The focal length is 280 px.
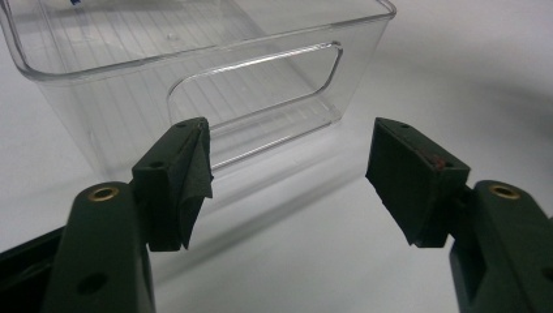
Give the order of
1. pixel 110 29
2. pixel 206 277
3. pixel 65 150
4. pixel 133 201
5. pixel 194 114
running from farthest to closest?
pixel 110 29 > pixel 194 114 > pixel 65 150 > pixel 206 277 > pixel 133 201

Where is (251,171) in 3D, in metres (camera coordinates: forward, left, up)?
(0.167, 0.015, -0.009)

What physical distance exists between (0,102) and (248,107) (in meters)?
0.14

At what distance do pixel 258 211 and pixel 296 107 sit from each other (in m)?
0.09

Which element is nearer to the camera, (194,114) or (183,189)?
(183,189)

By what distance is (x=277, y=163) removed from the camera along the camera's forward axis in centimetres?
17.3

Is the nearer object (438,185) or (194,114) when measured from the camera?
(438,185)

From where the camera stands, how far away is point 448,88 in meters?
0.26

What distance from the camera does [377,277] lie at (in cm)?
14.2

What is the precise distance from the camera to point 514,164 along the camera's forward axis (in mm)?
209

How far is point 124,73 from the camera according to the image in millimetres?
85

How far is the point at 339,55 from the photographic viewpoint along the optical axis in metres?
0.14

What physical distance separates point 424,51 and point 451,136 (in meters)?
0.12

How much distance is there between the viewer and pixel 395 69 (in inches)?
10.14

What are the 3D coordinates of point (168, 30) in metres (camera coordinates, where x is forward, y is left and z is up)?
(0.234, 0.089, 0.105)

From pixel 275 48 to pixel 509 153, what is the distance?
21.0cm

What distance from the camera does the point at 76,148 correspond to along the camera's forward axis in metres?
0.15
